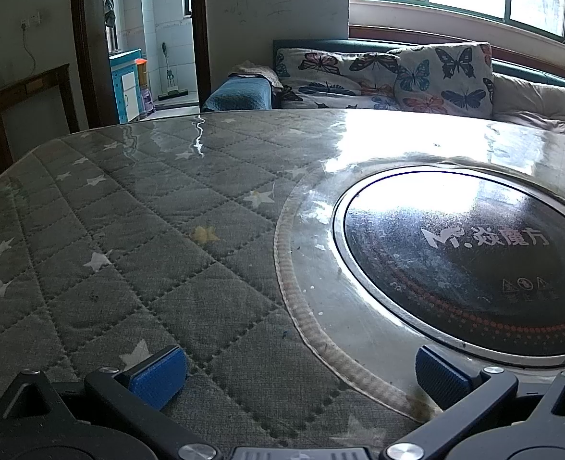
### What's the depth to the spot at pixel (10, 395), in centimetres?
6.9 centimetres

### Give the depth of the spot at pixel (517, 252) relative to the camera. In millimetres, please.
225 millimetres

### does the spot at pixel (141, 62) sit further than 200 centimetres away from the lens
yes

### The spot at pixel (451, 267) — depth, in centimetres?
21.2 centimetres

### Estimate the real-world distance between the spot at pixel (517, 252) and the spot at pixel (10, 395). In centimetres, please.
29.6 centimetres

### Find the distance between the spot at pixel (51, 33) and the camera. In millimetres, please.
1688 millimetres

